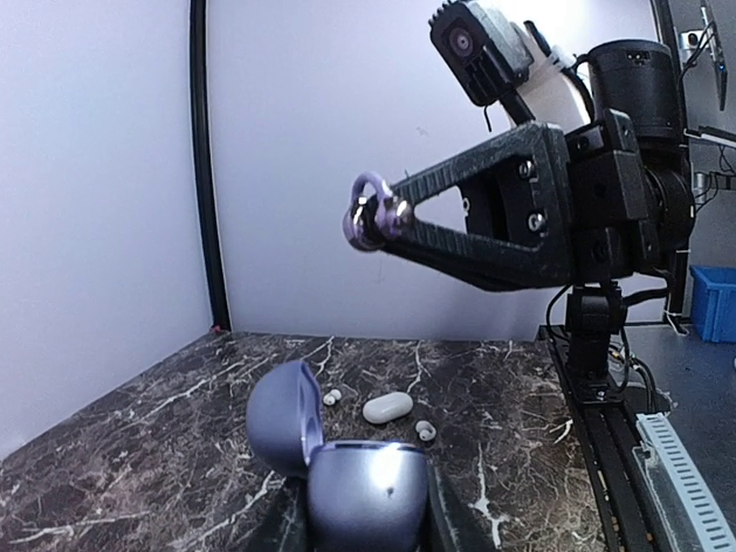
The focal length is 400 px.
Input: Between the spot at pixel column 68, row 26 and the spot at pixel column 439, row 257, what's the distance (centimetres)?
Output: Around 76.4 cm, point to point.
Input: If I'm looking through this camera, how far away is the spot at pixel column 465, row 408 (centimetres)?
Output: The depth is 49.6 cm.
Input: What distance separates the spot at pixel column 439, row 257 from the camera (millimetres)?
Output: 140 mm or so.
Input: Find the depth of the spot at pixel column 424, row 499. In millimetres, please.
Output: I'd estimate 74 mm.
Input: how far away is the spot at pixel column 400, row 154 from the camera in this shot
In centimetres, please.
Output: Looks like 75.2 cm.
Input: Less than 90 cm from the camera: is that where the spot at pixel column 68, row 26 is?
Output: yes
